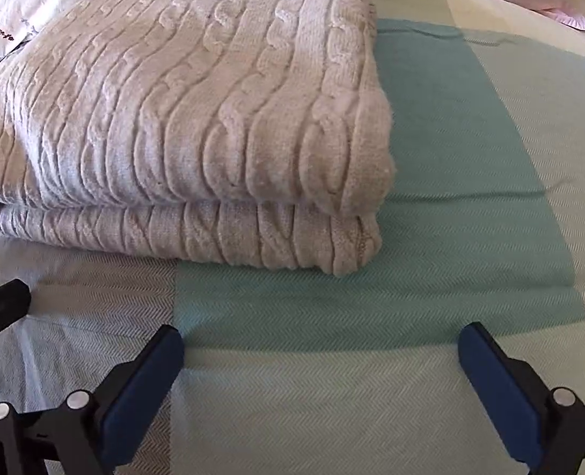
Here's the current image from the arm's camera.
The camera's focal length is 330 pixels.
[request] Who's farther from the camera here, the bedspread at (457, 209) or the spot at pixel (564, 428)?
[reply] the bedspread at (457, 209)
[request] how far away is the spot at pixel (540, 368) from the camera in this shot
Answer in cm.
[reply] 10.6 cm
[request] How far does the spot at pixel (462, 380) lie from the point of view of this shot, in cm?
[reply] 10.9 cm
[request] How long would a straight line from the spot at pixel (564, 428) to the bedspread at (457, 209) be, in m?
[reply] 0.106 m
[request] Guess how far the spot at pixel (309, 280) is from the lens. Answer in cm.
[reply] 12.7 cm
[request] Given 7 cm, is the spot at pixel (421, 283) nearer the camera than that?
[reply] no
